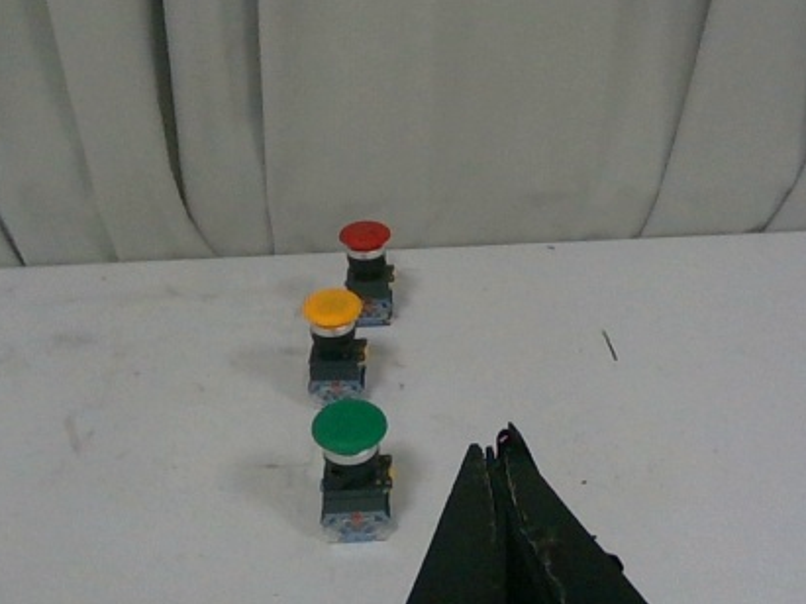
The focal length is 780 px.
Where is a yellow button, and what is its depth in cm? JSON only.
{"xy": [330, 308], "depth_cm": 49.5}
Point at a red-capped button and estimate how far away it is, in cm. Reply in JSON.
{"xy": [361, 236], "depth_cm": 57.6}
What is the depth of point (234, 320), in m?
0.618
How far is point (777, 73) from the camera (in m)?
0.616
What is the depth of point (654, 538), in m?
0.424
